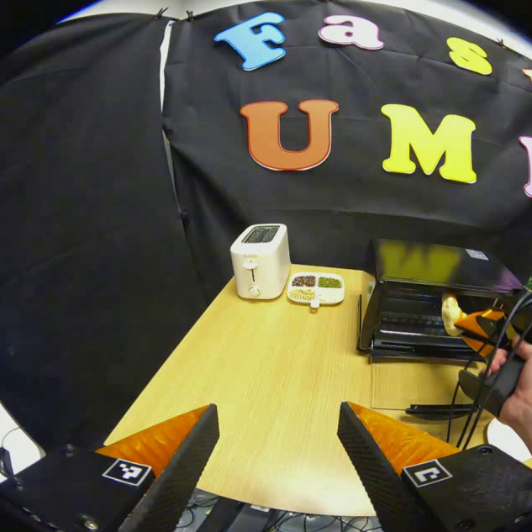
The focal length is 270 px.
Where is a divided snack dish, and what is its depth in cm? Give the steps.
Position in the image: (315, 288)
Endpoints: (286, 290), (345, 290)
Size in the image = 345 - 286 = 59 px
Actual size ≈ 15.5 cm
Depth = focal length × actual size / size in the image = 270 × 15.5 / 59 = 70.9 cm
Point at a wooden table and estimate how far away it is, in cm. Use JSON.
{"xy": [271, 366], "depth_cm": 48.0}
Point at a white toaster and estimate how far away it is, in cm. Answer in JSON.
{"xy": [260, 260], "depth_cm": 59.8}
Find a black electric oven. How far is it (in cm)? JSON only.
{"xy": [435, 277], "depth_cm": 40.0}
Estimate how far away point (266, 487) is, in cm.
27.3
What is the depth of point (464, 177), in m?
0.648
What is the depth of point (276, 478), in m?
0.288
